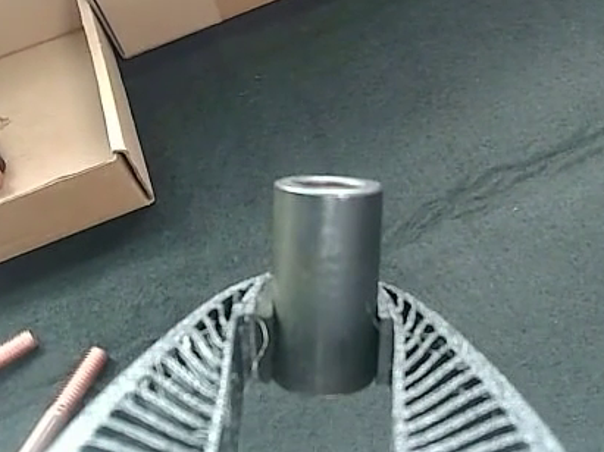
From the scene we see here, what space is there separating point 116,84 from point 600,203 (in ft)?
0.825

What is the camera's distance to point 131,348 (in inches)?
11.81

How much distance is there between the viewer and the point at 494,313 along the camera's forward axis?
0.902 ft

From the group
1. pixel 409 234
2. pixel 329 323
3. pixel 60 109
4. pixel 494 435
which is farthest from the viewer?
pixel 60 109

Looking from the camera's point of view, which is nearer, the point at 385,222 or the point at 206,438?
the point at 206,438

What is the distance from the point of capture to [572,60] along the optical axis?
13.48 inches

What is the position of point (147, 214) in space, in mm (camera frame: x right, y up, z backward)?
(-77, 6, -341)

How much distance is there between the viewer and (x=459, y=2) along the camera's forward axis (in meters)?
0.384

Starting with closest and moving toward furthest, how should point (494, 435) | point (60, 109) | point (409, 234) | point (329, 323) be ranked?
point (494, 435) → point (329, 323) → point (409, 234) → point (60, 109)

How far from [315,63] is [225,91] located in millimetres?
53

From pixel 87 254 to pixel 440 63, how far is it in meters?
0.209

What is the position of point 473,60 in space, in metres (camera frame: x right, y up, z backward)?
(0.093, 0.090, -0.356)

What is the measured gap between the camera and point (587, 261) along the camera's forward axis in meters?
0.279

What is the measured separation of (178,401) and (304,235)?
0.111 feet

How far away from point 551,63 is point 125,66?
247 mm

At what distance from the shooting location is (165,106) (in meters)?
0.382

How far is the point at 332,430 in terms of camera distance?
0.262 metres

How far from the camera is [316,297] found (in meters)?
0.117

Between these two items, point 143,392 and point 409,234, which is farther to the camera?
point 409,234

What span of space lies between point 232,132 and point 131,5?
9.7 cm

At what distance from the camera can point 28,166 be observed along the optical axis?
367 mm

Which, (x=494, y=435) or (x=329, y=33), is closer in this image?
(x=494, y=435)

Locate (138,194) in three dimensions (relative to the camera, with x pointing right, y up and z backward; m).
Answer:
(-0.080, 0.016, -0.332)
